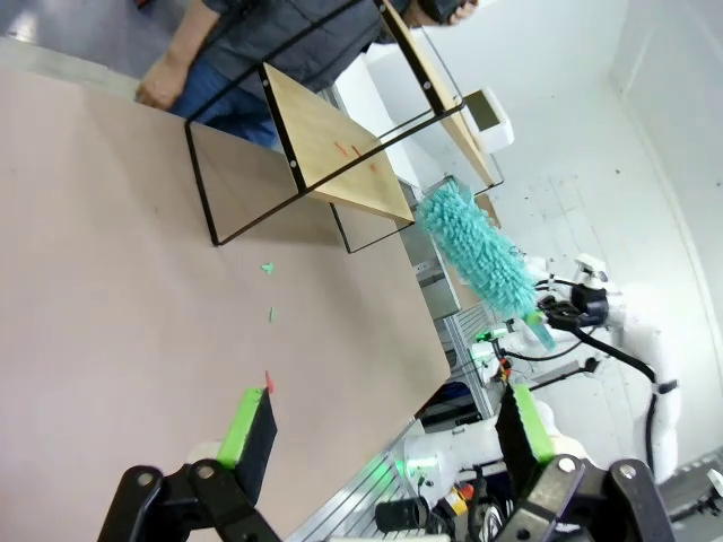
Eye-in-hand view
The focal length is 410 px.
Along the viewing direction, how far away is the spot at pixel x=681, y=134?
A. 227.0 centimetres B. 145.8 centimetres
A. 227.0 centimetres
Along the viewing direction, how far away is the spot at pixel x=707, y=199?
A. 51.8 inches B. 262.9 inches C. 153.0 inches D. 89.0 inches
D. 89.0 inches
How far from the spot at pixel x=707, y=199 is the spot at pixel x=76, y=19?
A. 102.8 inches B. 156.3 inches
B. 156.3 inches
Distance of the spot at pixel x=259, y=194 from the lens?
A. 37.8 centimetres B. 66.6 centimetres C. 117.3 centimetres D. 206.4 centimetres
B. 66.6 centimetres
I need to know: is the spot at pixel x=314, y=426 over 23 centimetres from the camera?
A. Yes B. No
A. Yes
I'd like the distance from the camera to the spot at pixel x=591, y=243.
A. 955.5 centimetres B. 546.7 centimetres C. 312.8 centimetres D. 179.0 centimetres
C. 312.8 centimetres
